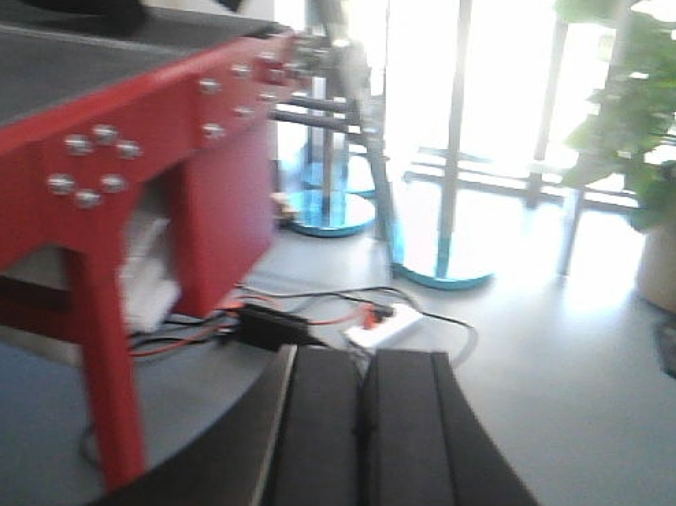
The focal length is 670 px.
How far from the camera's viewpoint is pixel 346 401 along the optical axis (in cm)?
10.3

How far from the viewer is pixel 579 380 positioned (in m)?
1.552

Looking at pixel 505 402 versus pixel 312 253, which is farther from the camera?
pixel 312 253

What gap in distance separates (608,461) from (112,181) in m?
1.128

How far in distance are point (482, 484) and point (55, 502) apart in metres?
1.410

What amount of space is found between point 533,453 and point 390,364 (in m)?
1.391

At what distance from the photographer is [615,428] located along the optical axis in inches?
55.96

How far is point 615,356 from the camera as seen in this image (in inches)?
63.94

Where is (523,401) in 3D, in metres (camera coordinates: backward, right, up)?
(-1.504, 0.414, -0.330)

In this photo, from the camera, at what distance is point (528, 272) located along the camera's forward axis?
6.526ft

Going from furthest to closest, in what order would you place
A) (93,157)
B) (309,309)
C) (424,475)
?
(309,309), (93,157), (424,475)

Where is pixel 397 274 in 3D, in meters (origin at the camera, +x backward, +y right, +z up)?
(-2.092, 0.187, -0.065)

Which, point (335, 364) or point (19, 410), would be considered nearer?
point (335, 364)

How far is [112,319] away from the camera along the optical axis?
0.751 meters

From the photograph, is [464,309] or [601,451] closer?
[601,451]

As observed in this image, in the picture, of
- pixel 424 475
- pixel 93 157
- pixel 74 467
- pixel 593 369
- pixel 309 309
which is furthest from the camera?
pixel 309 309

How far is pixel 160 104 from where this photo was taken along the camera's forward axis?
0.740 m

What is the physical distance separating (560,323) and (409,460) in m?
1.753

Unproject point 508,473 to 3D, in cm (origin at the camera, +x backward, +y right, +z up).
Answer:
(-8.8, 2.2, -2.9)

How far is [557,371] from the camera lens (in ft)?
5.208

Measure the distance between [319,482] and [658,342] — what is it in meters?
1.948

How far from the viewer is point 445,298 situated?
74.34 inches

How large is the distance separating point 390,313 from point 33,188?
138.0 cm
